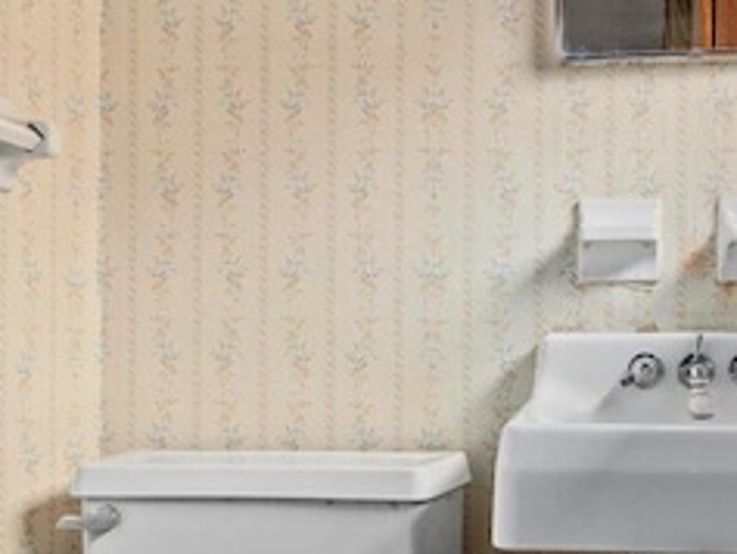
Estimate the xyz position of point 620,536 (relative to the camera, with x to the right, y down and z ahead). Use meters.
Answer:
(0.25, 0.26, 0.80)

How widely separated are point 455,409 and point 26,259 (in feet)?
2.06

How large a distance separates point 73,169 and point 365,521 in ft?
2.33

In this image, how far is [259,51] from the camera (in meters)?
1.42

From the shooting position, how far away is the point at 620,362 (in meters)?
1.15

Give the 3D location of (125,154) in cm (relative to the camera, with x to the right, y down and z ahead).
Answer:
(-36, -18, 146)

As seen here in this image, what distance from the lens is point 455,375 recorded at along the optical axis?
4.16ft

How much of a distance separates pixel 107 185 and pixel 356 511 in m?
0.69

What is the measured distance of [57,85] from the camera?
1389 millimetres

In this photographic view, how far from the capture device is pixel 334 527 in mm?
1073

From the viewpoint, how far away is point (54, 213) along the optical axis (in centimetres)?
136

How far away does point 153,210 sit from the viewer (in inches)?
56.5

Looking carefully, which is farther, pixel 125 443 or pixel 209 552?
pixel 125 443

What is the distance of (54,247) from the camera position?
1.36 metres

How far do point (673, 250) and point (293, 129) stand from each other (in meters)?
0.60

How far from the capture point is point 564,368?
1168 mm

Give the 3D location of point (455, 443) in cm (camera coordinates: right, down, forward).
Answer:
(14, 25, 126)

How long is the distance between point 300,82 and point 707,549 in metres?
0.93

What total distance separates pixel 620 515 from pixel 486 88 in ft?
2.39
